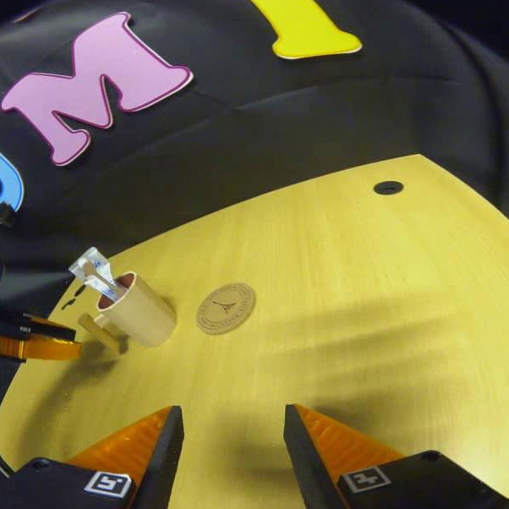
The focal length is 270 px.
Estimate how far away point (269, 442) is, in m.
0.201
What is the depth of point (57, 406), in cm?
41.1
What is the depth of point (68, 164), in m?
0.482
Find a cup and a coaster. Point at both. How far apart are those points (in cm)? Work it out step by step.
Cup: at (140, 313), depth ≈ 35.4 cm
Coaster: at (227, 307), depth ≈ 36.5 cm
Offset in the image plane ≈ 11.8 cm
Depth offset = 36.5 - 35.4 = 1.1 cm
Distance = √(offset in the image plane² + depth offset²) = √(11.8² + 1.1²) = 11.9 cm
